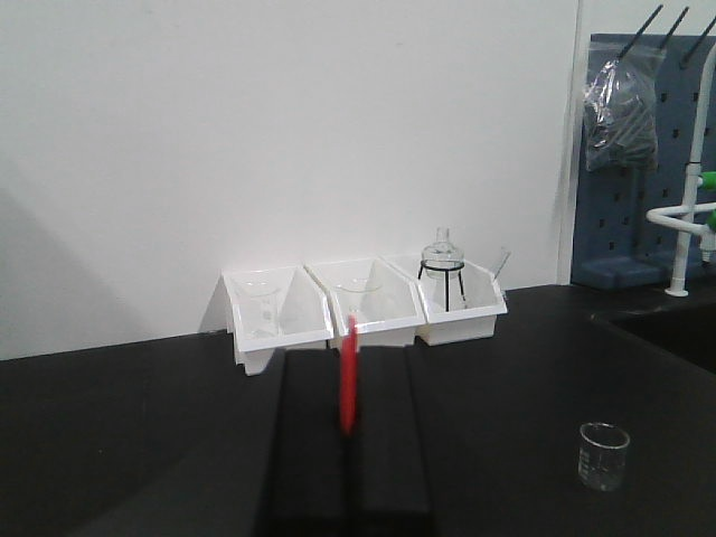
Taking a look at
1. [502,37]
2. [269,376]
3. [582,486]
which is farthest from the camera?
[502,37]

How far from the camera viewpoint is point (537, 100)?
1.16 metres

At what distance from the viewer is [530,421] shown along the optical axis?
74.2 cm

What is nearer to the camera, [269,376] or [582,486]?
[269,376]

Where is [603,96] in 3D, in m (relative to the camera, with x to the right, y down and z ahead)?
(0.531, -0.303, 1.137)

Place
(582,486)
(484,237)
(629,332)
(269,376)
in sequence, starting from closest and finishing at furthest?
(269,376), (582,486), (629,332), (484,237)

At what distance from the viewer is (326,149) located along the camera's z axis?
3.417 feet

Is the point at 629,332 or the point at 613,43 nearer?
the point at 629,332

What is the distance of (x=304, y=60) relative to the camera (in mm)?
990

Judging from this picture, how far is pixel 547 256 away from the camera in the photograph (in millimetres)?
1264

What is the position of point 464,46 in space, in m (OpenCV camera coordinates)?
(0.235, -0.385, 1.077)

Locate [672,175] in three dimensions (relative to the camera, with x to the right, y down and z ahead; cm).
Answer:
(75.6, -16.0, 127.7)

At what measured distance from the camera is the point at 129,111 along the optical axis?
922mm

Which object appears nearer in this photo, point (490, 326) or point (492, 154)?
point (490, 326)

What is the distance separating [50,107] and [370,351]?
36.89 inches

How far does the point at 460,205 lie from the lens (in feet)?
3.81

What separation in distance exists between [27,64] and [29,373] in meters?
0.49

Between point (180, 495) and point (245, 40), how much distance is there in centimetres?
97.1

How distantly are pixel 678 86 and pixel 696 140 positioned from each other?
0.17m

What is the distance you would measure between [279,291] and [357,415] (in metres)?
0.97

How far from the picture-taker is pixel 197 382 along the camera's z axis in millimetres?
861

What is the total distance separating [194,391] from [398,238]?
509 mm

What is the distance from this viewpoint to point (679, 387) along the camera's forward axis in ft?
2.69
